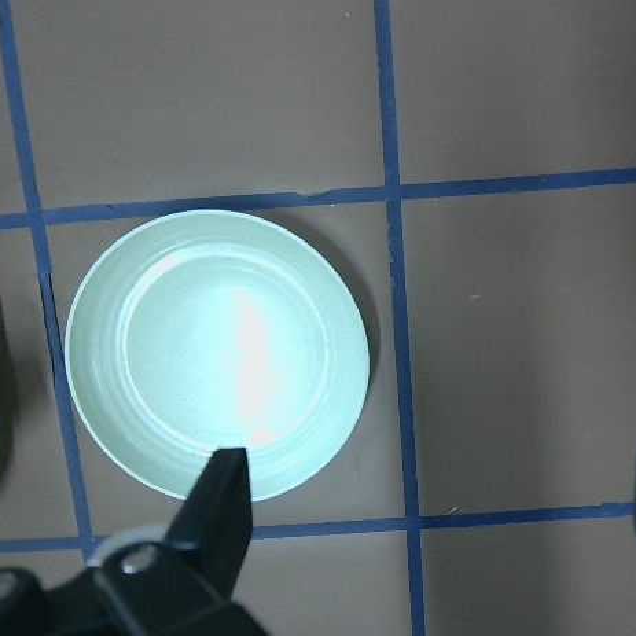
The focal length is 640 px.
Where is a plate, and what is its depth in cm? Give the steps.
Location: (217, 337)
Edges: (65, 351), (368, 357)
Span in pixels = sqrt((368 - 65)**2 + (357 - 351)**2) = 303 px
Actual span ~ 19.9 cm
Depth = focal length * actual span / span in pixels = 640 * 19.9 / 303 = 42.0 cm
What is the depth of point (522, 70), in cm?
41.3
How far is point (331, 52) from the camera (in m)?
0.411
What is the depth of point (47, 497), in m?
0.464
